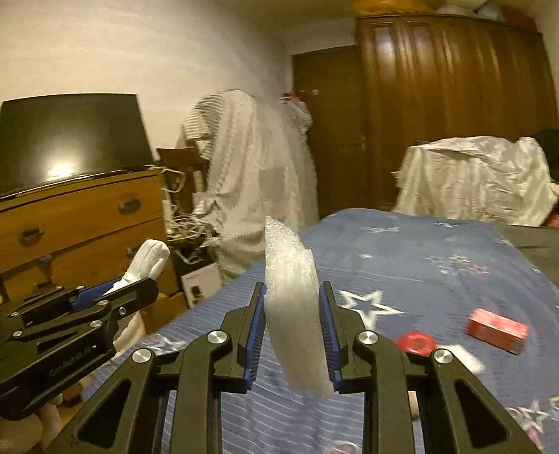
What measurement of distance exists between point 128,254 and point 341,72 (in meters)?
2.48

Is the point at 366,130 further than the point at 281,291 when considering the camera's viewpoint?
Yes

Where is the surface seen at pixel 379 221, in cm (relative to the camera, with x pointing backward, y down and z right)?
(-104.9, -2.5, 43.4)

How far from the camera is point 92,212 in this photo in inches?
27.80

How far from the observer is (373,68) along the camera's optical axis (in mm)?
1676

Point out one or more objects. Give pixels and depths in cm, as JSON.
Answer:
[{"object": "red box", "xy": [496, 329], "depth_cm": 28.0}, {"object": "crumpled white sheet", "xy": [477, 180], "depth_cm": 110.7}, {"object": "red round lid", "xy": [416, 343], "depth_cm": 28.5}]

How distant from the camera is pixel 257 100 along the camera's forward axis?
1.57 m

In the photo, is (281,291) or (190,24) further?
(190,24)

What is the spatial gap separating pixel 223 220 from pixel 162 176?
1.388ft

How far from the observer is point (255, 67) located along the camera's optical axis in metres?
2.00

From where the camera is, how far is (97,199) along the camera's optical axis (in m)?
0.72

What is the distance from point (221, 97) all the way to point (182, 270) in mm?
1073

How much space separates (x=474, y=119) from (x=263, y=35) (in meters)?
2.11

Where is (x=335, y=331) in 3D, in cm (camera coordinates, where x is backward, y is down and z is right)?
(-8.1, 3.6, 1.9)

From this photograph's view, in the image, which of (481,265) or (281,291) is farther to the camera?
(481,265)

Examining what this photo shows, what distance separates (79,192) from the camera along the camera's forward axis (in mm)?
653

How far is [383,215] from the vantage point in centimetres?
114.5

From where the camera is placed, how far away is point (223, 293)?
0.54m
